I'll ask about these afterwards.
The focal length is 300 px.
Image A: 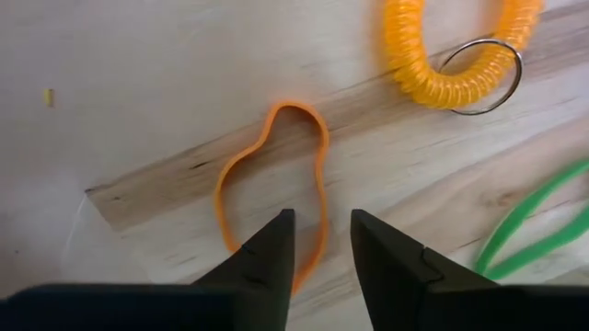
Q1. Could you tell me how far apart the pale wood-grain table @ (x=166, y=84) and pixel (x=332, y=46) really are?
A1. ~4.9 centimeters

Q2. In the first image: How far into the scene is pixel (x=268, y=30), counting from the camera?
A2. ~8.4 centimeters

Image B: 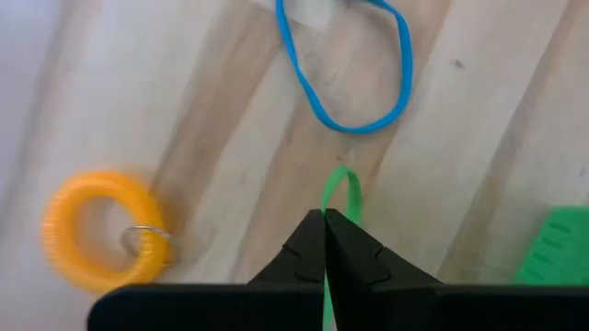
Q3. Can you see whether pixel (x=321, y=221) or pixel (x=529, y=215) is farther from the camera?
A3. pixel (x=529, y=215)

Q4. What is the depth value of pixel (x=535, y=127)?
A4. ~12.6 centimeters

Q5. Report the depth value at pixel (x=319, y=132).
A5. ~12.5 centimeters

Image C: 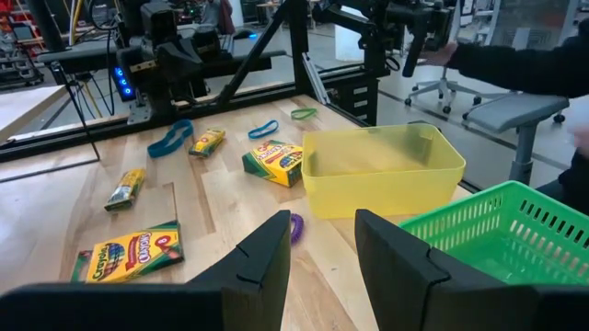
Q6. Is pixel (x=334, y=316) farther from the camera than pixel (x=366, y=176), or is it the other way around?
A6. pixel (x=366, y=176)

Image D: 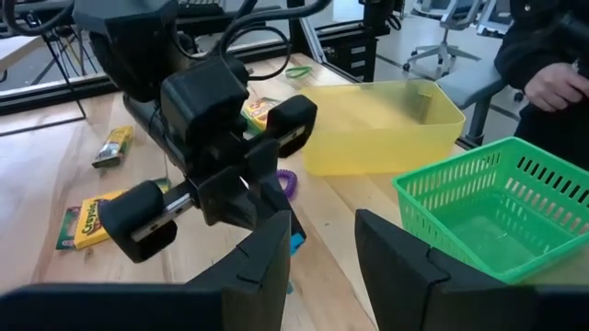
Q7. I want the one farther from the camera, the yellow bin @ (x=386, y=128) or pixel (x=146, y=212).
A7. the yellow bin @ (x=386, y=128)

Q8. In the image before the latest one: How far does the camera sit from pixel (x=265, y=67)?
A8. ~105.5 centimeters

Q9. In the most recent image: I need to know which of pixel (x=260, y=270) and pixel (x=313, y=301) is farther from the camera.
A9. pixel (x=313, y=301)

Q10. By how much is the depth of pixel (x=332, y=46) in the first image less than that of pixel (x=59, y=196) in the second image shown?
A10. 3.3 centimeters

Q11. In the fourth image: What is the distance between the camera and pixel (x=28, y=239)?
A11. ~31.8 centimeters

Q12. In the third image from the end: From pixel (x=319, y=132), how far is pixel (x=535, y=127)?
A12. ~9.3 centimeters

